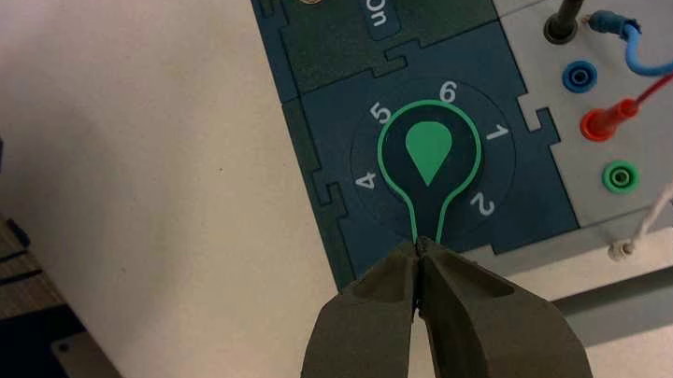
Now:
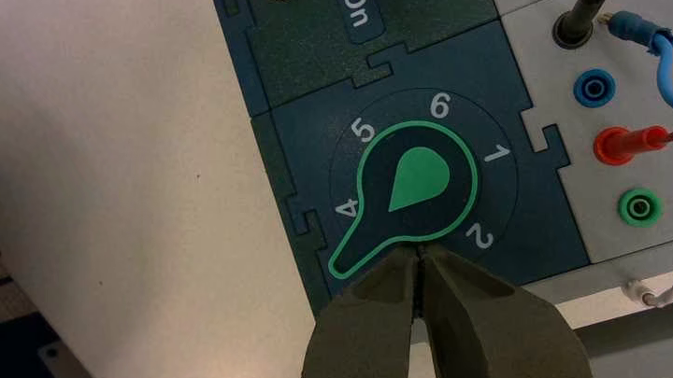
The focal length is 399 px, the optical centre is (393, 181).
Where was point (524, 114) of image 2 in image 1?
[520, 99]
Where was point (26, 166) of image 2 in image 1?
[59, 161]
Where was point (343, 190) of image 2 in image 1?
[362, 165]
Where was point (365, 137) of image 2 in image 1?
[383, 119]
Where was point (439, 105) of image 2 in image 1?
[447, 92]
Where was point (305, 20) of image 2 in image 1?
[331, 20]
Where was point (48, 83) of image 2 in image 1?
[84, 85]
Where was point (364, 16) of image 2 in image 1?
[383, 17]
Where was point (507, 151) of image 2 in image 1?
[505, 131]
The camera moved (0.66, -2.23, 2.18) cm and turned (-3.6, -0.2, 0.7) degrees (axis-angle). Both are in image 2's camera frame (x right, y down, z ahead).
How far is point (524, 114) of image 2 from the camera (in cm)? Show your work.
Match in image 1: (520, 99)
Lens distortion: small
Without the rotation = (520, 99) rotated by (3.6, 0.2, -0.7) degrees = (522, 71)
Shift in y = 71 - 114 = -43 px
Pixels from centre = 71 - 181 = -110 px
Depth = (focal length * move down - pixels from centre * move ahead) / shift = (399 * (-2.23) - (-110) * 2.18) / (-43) = (-889.77 - (-239.8)) / (-43) = -649.97 / (-43) = 15.1 cm
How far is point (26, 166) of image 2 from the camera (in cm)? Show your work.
Match in image 1: (59, 161)
Lens distortion: small
Without the rotation = (59, 161) rotated by (3.6, 0.2, -0.7) degrees = (59, 140)
Shift in x = 59 - 26 = 33 px
Pixels from centre = 59 - 393 = -334 px
Depth = (focal length * move right - pixels from centre * move ahead) / shift = (399 * 0.66 - (-334) * 2.18) / 33 = (263.34 - (-728.12)) / 33 = 991.46 / 33 = 30.0 cm
